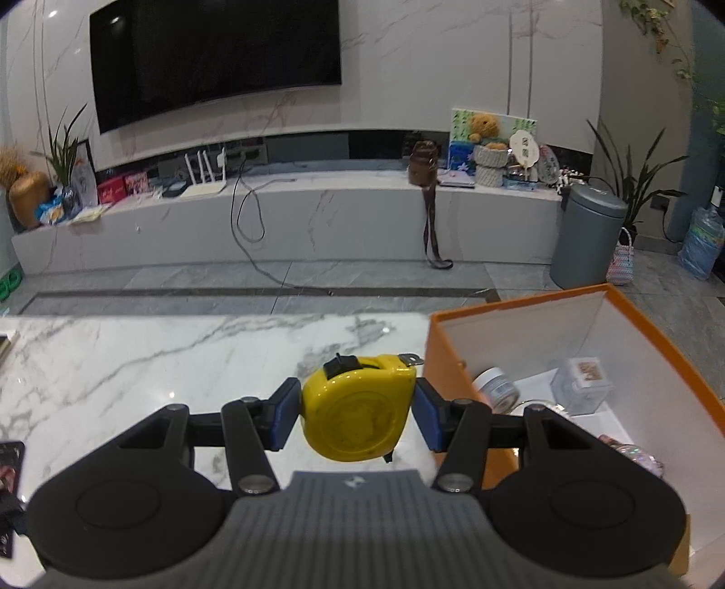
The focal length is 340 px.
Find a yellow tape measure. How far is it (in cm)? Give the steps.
Pixel: (358, 415)
Opposite edges: (301, 408), (410, 408)
Apparent size = 410 - 301 = 109 px
Real size: about 4.2 cm
Depth = focal length * real size / apparent size = 340 * 4.2 / 109 = 13.1 cm
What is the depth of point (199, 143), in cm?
131.6
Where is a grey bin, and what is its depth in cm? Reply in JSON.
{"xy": [587, 236], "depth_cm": 100.2}
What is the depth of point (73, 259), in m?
1.40
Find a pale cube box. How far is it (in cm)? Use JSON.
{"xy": [582, 378], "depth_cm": 26.7}
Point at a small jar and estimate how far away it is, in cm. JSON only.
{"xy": [496, 385], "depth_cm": 28.0}
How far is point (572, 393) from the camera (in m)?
0.27
